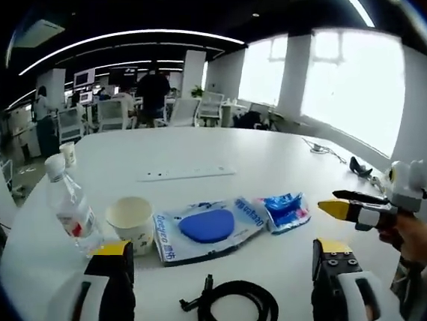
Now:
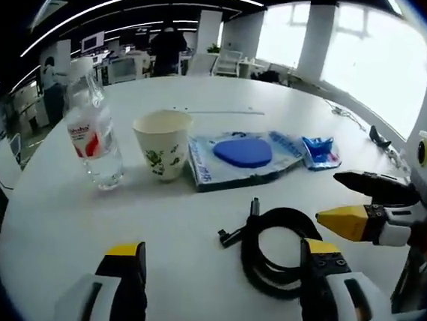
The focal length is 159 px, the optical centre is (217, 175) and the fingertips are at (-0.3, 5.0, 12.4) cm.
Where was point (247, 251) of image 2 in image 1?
[202, 318]
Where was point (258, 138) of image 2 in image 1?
[222, 208]
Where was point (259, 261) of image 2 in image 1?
out of view
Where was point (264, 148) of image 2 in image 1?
[227, 219]
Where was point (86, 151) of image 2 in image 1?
[73, 233]
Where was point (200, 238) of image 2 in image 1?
[165, 304]
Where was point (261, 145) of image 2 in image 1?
[224, 216]
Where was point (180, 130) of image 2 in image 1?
[143, 223]
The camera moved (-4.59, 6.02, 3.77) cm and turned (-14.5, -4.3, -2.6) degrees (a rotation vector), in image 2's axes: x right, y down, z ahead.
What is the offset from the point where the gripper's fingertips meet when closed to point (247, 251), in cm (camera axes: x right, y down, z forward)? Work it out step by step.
Match in image 1: (202, 318)
Lens distortion: too large to triangulate
Estimated depth ≈ 14.7 cm
Right of the camera ≈ 3.0 cm
Down from the camera ≈ 7.7 cm
Offset = (right, down, depth) − fingertips = (3.0, 7.7, 14.7) − (-0.3, 5.0, 12.4) = (3.3, 2.7, 2.3) cm
Would the fingertips close on that exact spot? no
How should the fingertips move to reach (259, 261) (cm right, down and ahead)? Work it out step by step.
Match in image 1: out of view, so can't triangulate
Estimated depth ≈ 13.9 cm
Right of the camera ≈ 4.2 cm
Down from the camera ≈ 8.6 cm
Offset = (right, down, depth) − fingertips = (4.2, 8.6, 13.9) − (-0.3, 5.0, 12.4) = (4.5, 3.6, 1.5) cm
Would the fingertips close on that exact spot? no
